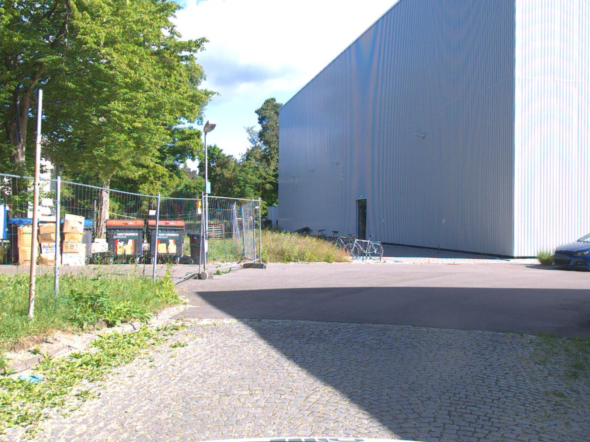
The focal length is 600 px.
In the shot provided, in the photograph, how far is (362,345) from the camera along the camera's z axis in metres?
7.26

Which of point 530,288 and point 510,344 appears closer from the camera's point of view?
point 510,344

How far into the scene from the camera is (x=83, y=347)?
23.4ft

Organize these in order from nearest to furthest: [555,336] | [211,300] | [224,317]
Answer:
[555,336], [224,317], [211,300]

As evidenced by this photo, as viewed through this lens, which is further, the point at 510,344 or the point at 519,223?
the point at 519,223

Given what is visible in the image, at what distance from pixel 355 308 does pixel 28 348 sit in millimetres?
5251

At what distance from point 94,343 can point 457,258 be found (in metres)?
19.9

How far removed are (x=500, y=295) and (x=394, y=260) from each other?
34.6ft

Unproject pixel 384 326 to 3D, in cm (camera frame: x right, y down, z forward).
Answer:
(126, 143, 845)

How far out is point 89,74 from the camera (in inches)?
783

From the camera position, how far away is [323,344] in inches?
288

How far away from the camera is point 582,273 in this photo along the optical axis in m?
18.9

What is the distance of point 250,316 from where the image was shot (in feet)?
30.0

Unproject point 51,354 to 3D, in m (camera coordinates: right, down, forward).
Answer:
(-2.68, 1.40, 6.53)

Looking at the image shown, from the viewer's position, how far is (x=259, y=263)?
1830 cm

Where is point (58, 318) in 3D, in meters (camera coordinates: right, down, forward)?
(-2.95, 1.16, 7.38)

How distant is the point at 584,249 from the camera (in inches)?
796

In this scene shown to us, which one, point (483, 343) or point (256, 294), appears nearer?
point (483, 343)

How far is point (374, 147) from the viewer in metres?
40.9

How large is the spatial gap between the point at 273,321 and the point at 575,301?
6775 mm

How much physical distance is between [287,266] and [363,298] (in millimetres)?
8174

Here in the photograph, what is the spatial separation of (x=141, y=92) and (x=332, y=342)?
14461 millimetres

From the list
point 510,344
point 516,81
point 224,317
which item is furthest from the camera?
point 516,81
